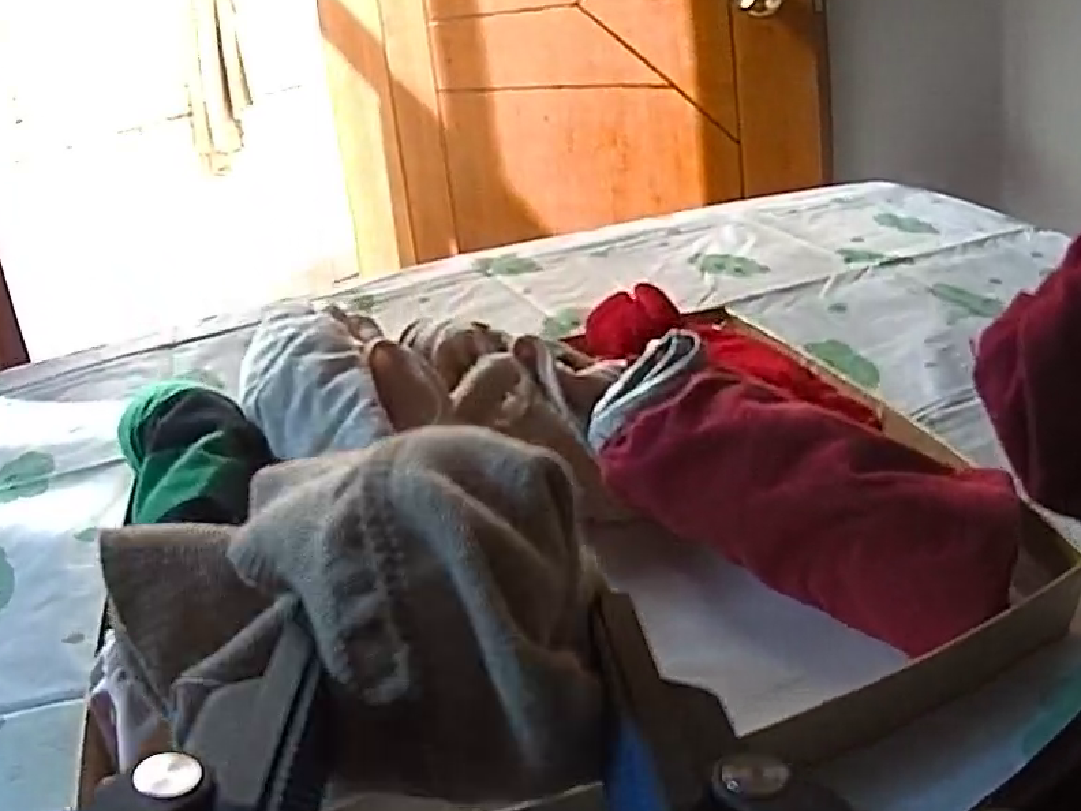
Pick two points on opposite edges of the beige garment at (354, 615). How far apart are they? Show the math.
Physical size ≈ 4.4 cm
Edges: (338, 455), (372, 788)
Size in pixels = √((372 - 338)² + (788 - 455)²) = 335 px
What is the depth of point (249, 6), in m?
2.756
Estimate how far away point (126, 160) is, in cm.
262.5
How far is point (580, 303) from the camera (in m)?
0.545
